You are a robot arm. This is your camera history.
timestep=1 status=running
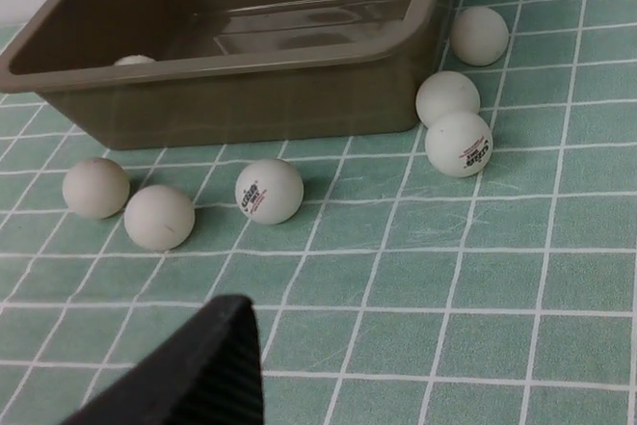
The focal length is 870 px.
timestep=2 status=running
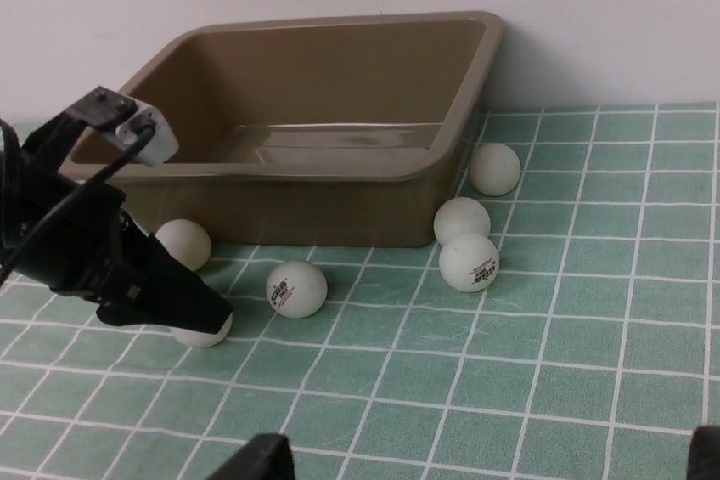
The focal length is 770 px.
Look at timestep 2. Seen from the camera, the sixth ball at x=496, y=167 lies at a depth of 57.8 cm.
